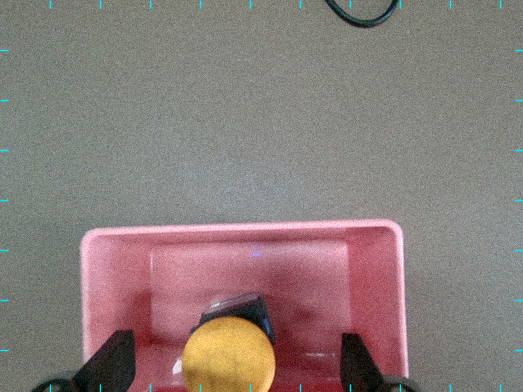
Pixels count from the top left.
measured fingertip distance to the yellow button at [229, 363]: 22 mm
